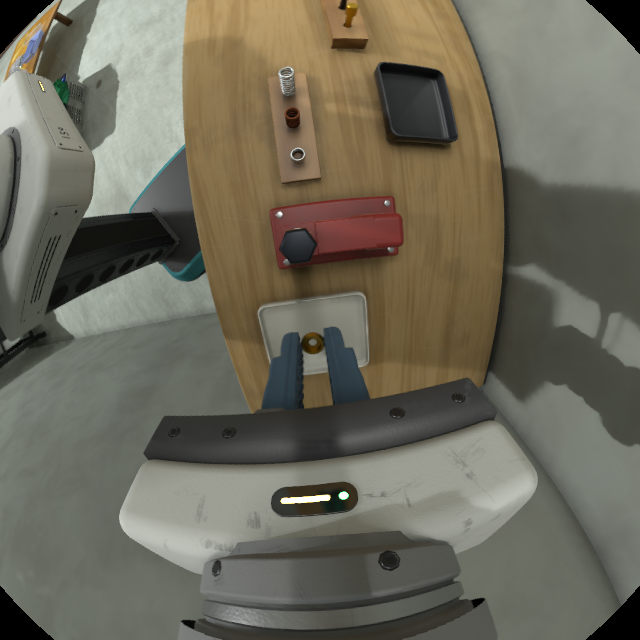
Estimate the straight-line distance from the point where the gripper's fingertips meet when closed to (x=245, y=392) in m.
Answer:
0.29

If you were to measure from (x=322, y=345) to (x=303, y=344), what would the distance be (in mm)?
12

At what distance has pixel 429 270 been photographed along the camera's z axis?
1.107ft

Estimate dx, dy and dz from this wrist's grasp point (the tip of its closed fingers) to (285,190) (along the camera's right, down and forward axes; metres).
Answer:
(-0.039, -0.179, 0.123)

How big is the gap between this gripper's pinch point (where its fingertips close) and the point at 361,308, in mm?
200

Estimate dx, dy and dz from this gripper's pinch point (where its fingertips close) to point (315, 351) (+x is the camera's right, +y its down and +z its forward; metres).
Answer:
(0.002, 0.005, -0.002)

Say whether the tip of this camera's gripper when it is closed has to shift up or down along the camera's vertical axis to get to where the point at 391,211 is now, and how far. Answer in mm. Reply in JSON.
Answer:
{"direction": "up", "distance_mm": 152}

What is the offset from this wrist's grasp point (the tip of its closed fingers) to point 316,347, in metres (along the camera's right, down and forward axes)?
(0.002, 0.003, 0.001)

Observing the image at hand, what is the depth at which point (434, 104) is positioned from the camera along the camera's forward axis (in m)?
0.23

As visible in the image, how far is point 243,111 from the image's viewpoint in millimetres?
237

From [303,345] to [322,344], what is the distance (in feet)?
0.04

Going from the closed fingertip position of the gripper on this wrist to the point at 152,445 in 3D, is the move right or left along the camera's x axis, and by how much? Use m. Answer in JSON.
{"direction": "left", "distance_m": 0.049}

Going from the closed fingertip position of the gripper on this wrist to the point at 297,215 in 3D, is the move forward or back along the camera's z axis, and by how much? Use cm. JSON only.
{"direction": "forward", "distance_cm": 12.2}

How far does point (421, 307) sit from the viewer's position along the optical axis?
0.36 metres

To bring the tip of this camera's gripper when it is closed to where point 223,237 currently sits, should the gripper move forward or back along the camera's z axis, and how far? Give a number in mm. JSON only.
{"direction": "forward", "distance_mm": 141}

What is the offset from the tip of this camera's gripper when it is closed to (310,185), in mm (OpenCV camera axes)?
(-7, -185, 122)

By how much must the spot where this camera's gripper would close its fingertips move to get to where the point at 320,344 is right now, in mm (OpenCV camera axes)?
(5, 1, -1)

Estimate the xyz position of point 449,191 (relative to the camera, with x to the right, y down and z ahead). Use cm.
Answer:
(18.5, -18.3, 29.2)

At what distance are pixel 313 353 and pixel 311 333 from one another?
1.4 cm

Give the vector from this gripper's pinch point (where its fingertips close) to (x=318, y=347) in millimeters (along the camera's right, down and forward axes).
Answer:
(4, 3, 0)
